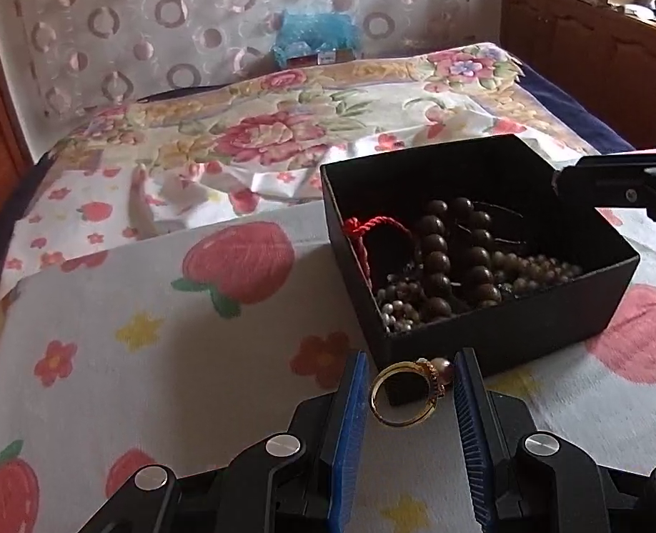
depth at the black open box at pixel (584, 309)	0.18 metres.
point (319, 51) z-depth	1.72 metres.
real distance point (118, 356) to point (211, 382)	0.07 metres.
